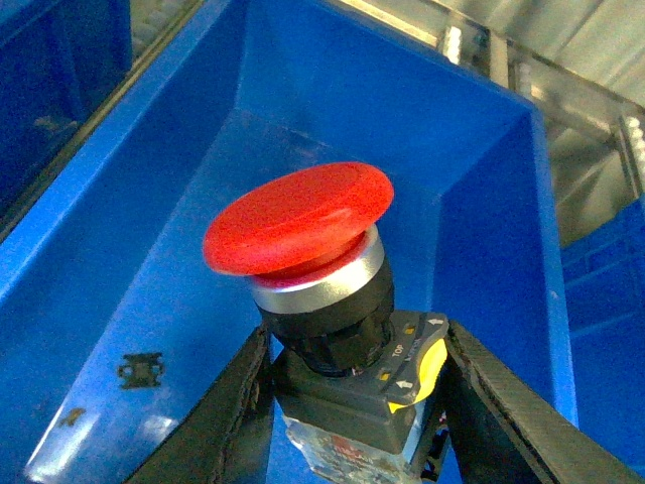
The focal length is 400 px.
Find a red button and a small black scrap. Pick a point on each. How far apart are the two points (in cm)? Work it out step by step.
Red button: at (303, 217), depth ≈ 6.8 cm
Small black scrap: at (139, 368), depth ≈ 33.8 cm
Gap in the image plane ≈ 18.6 cm
Depth gap = 33.8 - 6.8 = 27.0 cm
Distance = √(gap in the image plane² + depth gap²) = √(18.6² + 27.0²) = 32.8 cm
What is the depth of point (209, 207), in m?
0.453
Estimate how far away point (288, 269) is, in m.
0.072
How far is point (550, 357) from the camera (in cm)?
29.5
